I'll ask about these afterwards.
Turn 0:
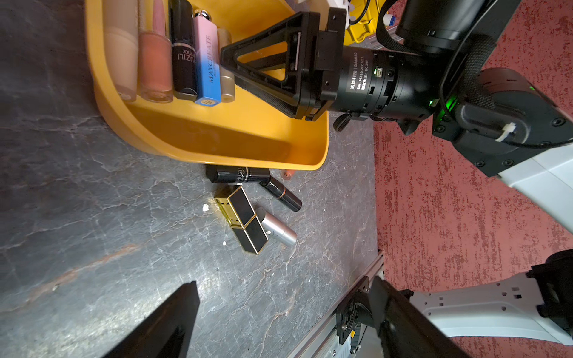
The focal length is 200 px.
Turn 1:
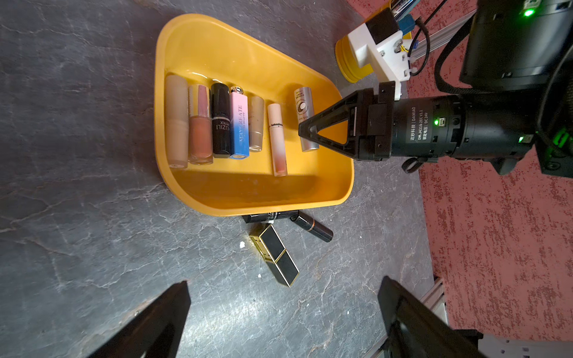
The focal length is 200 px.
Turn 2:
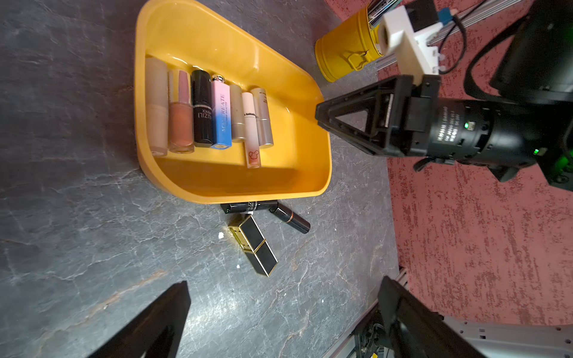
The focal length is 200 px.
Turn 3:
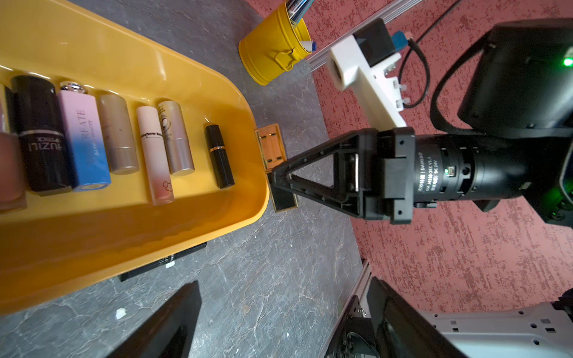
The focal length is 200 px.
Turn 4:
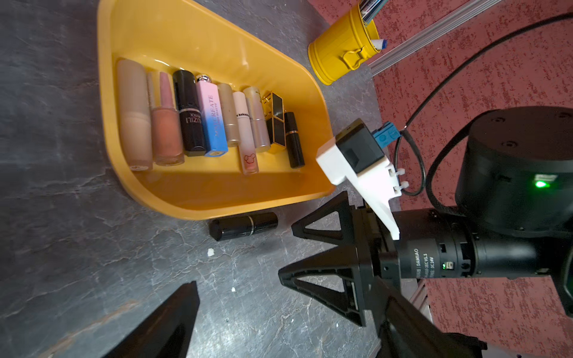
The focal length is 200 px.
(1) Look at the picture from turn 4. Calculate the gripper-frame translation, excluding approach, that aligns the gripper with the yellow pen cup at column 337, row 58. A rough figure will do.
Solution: 11 cm right and 10 cm up, then it's aligned.
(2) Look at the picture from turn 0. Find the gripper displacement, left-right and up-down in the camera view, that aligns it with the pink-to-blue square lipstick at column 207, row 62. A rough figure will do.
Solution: The offset is 7 cm left and 9 cm up.
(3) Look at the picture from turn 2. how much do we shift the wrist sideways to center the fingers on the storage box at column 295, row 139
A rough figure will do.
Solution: 2 cm right, roughly.
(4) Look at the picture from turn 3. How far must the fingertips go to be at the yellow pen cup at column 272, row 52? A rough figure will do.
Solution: I estimate 38 cm.
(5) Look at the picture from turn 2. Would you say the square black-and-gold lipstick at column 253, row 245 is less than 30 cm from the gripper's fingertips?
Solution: Yes
